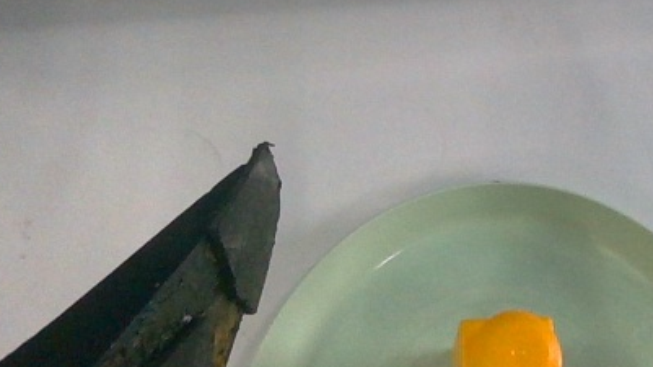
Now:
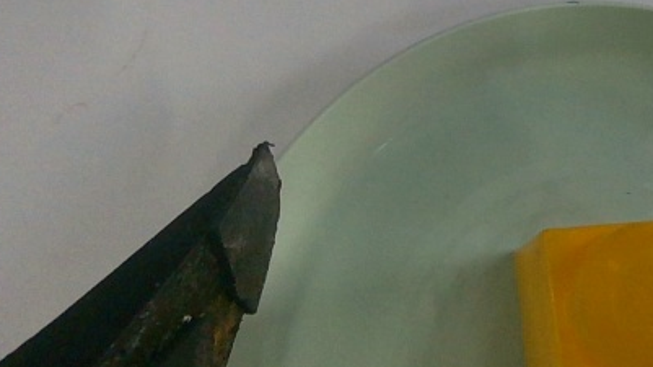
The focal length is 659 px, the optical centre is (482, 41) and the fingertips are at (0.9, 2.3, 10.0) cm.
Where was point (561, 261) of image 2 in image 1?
[470, 338]
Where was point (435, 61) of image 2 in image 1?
[405, 218]
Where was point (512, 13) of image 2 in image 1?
[456, 188]
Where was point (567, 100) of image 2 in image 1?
[492, 248]
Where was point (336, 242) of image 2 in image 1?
[333, 339]
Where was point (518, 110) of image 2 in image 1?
[459, 253]
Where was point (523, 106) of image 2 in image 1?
[463, 251]
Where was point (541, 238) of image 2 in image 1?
[460, 322]
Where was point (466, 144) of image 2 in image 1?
[424, 275]
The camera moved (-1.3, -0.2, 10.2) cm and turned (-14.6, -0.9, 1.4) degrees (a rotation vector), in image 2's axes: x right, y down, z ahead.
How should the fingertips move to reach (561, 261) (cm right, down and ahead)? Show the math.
Match in image 1: (470, 338)
Lens distortion: small
With the camera's turn undone = (470, 338) rotated by (14.6, 0.9, -1.4) degrees = (486, 153)
Disparity in y = 153 - 261 = -108 px
Pixels from centre = 153 - 41 = 112 px
Depth = (focal length · move down - pixels from centre · move ahead) / disparity = (659 · (-0.2) - 112 · 10.2) / (-108) = (-131.8 - 1142.4) / (-108) = -1274.2 / (-108) = 11.8 cm
Right of the camera = (x - centre x) · depth / focal length = (561 - 482) · 11.8 / 659 = 1.4 cm
Down from the camera = (y - centre y) · depth / focal length = (261 - 41) · 11.8 / 659 = 3.9 cm
From the fingertips = (right, down, depth) - fingertips = (1.4, 3.9, 11.8) - (0.9, 2.3, 10.0) = (0.5, 1.6, 1.8) cm
Between the fingers? no
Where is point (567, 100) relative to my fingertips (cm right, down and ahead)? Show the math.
Match in image 1: (492, 248)
Lens distortion: small
With the camera's turn undone = (492, 248) rotated by (14.6, 0.9, -1.4) degrees = (505, 73)
Disparity in x = 505 - 567 = -62 px
Pixels from centre = 505 - 482 = 23 px
Depth = (focal length · move right - pixels from centre · move ahead) / disparity = (659 · (-1.3) - 23 · 10.2) / (-62) = (-856.7 - 234.6) / (-62) = -1091.3 / (-62) = 17.6 cm
Right of the camera = (x - centre x) · depth / focal length = (567 - 482) · 17.6 / 659 = 2.3 cm
Down from the camera = (y - centre y) · depth / focal length = (100 - 41) · 17.6 / 659 = 1.6 cm
From the fingertips = (right, down, depth) - fingertips = (2.3, 1.6, 17.6) - (0.9, 2.3, 10.0) = (1.4, -0.7, 7.6) cm
Between the fingers? no
